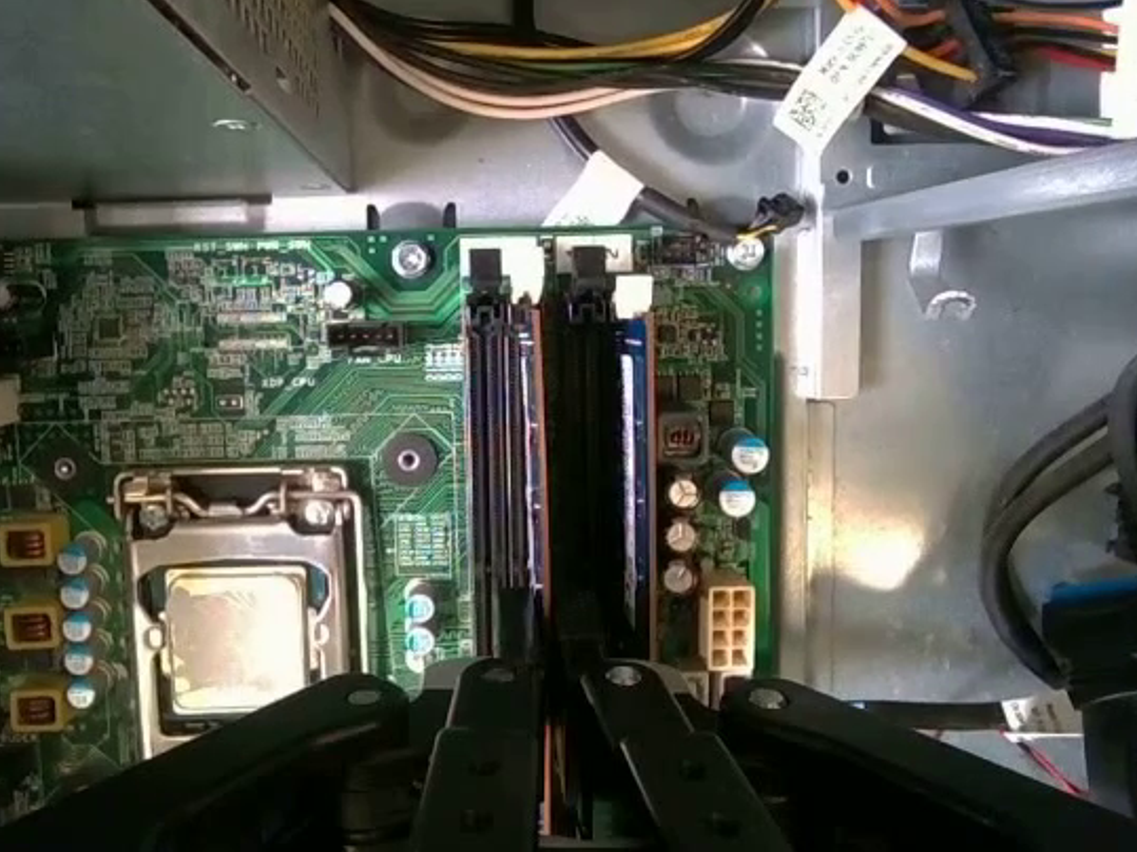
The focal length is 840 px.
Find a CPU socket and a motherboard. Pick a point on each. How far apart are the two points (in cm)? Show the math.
CPU socket: at (245, 553), depth ≈ 17.8 cm
Motherboard: at (136, 490), depth ≈ 17.6 cm
Difference across the image ≈ 2.7 cm
Depth difference = 17.8 − 17.6 = 0.2 cm
Straight-line distance = √(difference across the image² + depth difference²) = √(2.7² + 0.2²) = 2.7 cm
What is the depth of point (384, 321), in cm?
17.8
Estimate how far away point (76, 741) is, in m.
0.18
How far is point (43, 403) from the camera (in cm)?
17.9
